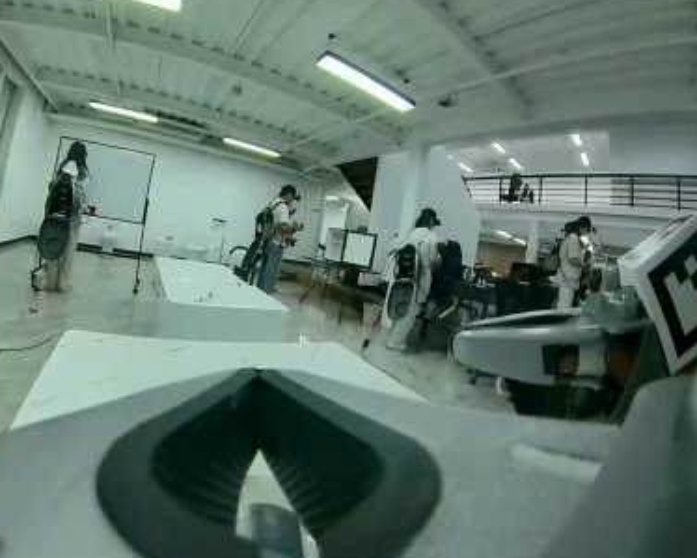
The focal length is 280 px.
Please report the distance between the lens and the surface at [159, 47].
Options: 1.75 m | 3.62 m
1.75 m
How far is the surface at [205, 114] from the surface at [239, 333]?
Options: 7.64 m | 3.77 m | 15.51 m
3.77 m
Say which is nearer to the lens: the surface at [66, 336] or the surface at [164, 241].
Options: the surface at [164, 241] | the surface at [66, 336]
the surface at [66, 336]
